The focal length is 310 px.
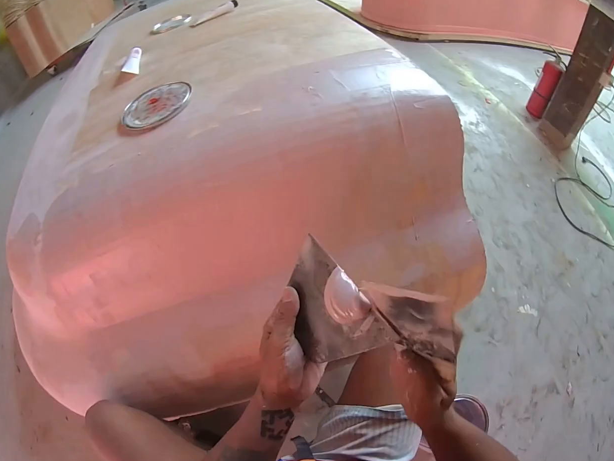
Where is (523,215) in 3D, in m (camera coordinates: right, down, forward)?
(0.924, -0.082, 1.070)

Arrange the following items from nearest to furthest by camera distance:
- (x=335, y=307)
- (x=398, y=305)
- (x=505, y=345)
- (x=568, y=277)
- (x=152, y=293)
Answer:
1. (x=398, y=305)
2. (x=335, y=307)
3. (x=152, y=293)
4. (x=505, y=345)
5. (x=568, y=277)

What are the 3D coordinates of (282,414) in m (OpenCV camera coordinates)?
(-0.029, 0.209, 0.302)

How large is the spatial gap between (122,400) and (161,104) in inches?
22.28

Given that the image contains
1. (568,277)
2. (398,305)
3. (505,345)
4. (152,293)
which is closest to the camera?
(398,305)

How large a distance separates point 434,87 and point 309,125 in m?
0.264

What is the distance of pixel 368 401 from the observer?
423 mm

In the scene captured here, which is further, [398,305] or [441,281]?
[441,281]

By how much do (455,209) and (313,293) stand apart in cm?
36.4

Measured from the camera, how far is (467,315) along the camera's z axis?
2.829ft

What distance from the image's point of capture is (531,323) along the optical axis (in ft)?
2.689

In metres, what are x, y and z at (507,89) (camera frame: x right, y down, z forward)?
(1.326, -0.965, 1.560)

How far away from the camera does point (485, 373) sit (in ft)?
2.493

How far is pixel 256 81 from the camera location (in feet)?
1.723

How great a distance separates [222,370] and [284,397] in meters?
0.206

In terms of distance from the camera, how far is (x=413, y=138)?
0.487m

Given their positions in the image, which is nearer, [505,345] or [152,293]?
[152,293]

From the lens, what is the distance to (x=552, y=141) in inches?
49.05

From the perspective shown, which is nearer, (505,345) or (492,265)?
(505,345)

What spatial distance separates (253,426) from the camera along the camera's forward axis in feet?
0.954

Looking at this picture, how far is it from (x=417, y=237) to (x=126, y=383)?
58.9 cm

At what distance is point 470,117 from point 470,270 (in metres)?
1.224

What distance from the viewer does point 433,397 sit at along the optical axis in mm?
242
